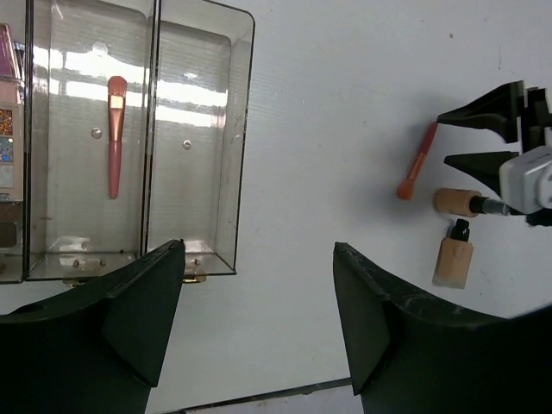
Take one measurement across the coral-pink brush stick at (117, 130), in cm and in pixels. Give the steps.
Real span ≈ 10.5 cm
Edges: (117, 76), (117, 195)
Span in pixels = 195 - 76 = 119 px
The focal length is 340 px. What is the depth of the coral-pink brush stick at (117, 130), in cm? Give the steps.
Depth = focal length * real span / span in pixels = 340 * 10.5 / 119 = 30.0 cm
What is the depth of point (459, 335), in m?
0.05
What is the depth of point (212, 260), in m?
0.34
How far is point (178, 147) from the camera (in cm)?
32.9
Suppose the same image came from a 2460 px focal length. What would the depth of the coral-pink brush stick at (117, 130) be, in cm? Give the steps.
Depth = focal length * real span / span in pixels = 2460 * 10.5 / 119 = 217.1 cm
